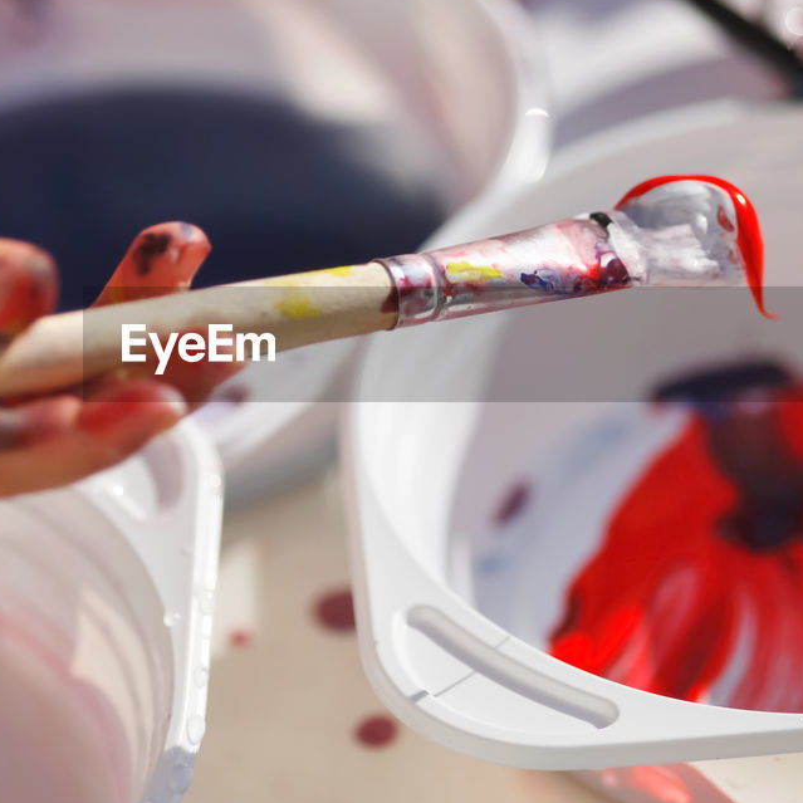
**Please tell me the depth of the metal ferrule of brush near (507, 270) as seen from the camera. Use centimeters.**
30.7 cm

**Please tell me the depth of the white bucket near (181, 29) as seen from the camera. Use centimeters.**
50.0 cm

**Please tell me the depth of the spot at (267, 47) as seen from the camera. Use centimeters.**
49.6 cm

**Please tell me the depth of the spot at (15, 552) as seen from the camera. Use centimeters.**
36.8 cm

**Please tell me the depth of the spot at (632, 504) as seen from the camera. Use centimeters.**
39.7 cm

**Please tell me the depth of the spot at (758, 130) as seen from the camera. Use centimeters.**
39.6 cm

